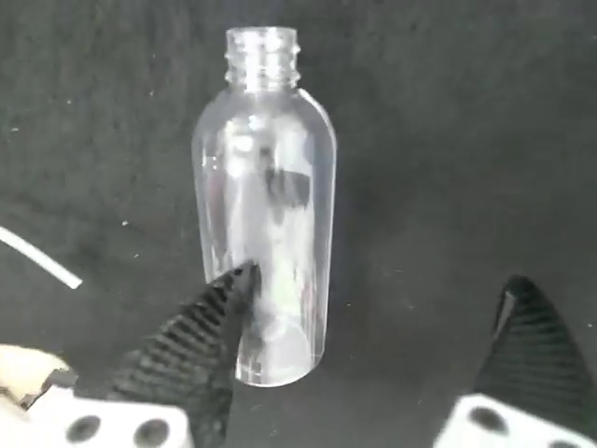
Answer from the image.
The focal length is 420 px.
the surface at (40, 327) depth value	7 in
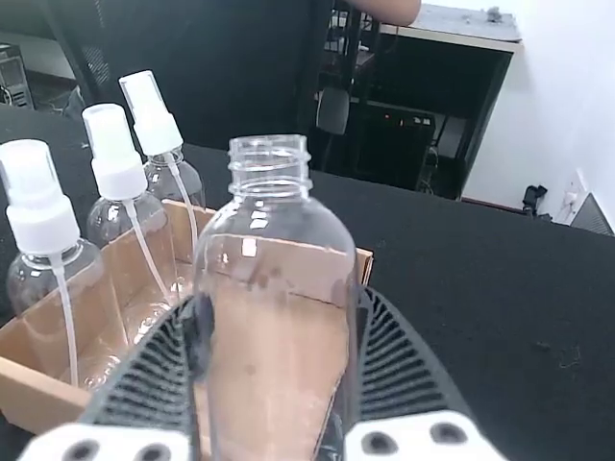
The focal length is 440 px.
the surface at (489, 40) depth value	55 in
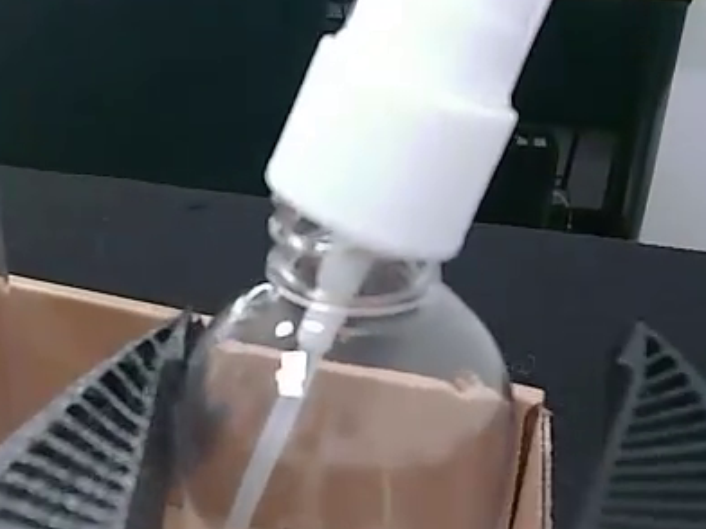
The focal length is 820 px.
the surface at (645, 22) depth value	59 in
